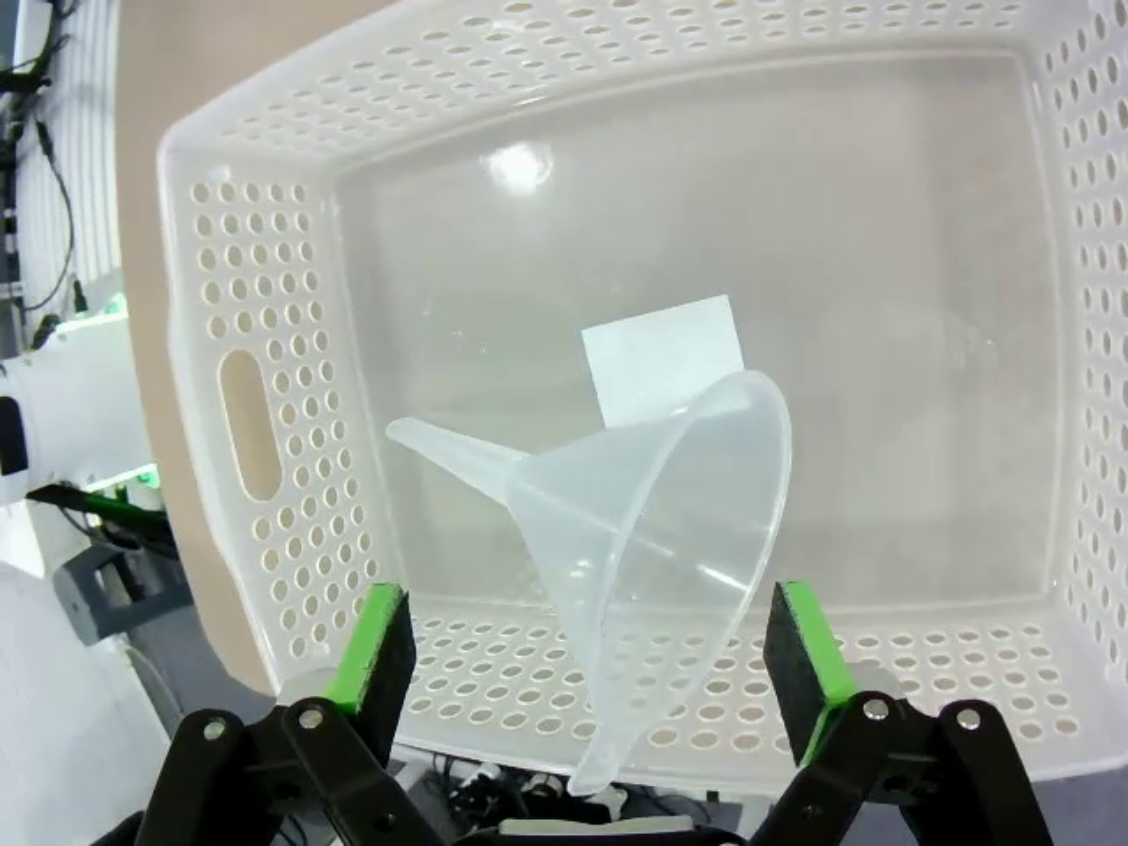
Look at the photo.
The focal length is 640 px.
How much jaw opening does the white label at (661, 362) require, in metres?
About 0.032 metres.
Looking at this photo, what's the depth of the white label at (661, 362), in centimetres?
About 20.7 centimetres.
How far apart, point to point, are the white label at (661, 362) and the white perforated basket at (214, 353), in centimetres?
About 15.1 centimetres.
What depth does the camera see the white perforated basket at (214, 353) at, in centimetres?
About 19.4 centimetres.
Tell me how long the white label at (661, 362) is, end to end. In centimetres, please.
About 5.1 centimetres.
